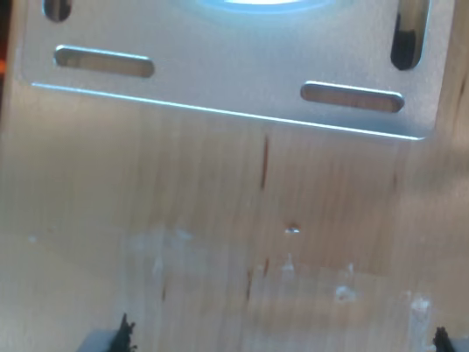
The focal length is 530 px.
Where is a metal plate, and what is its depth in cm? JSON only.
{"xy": [236, 79], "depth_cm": 16.3}
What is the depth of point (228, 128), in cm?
17.0
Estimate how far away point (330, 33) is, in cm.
15.9
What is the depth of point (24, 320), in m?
0.180
